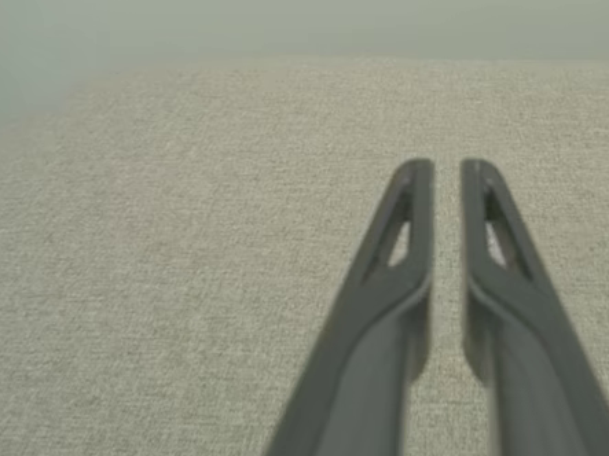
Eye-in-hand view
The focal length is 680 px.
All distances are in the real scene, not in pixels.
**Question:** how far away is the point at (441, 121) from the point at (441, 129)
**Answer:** 1.1 cm.

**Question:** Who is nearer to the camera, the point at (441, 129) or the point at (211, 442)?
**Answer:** The point at (211, 442).

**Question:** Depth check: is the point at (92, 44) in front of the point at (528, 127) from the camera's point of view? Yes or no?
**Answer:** No.

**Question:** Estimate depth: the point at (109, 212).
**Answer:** 34.2 cm.

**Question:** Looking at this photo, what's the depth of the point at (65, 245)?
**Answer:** 32.7 cm.

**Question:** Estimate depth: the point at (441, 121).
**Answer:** 36.7 cm.

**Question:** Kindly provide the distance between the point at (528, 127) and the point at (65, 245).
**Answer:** 23.8 cm.

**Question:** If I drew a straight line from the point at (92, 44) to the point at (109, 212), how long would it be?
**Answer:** 56.2 cm.

